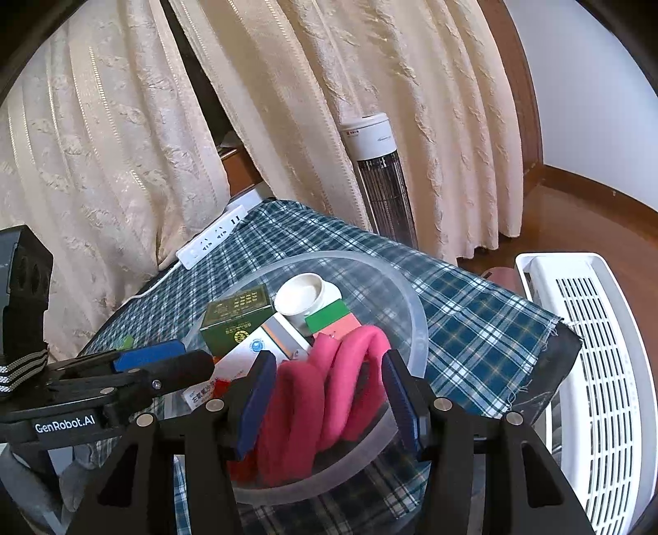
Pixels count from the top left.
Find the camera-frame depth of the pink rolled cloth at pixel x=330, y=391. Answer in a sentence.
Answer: Seen from the camera, the pink rolled cloth at pixel x=330, y=391 lies at a depth of 12.7 cm.
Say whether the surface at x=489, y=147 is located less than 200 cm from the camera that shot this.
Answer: Yep
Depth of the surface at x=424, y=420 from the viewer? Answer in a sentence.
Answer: The surface at x=424, y=420 lies at roughly 6.8 cm from the camera.
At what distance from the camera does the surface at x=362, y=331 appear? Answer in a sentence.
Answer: The image puts the surface at x=362, y=331 at a depth of 14.1 cm.
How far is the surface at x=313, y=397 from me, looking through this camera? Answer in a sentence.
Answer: Along the camera's viewing axis, the surface at x=313, y=397 is 12.0 cm out.
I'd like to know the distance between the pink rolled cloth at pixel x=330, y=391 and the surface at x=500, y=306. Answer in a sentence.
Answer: The segment joining the pink rolled cloth at pixel x=330, y=391 and the surface at x=500, y=306 has a length of 13.5 cm.
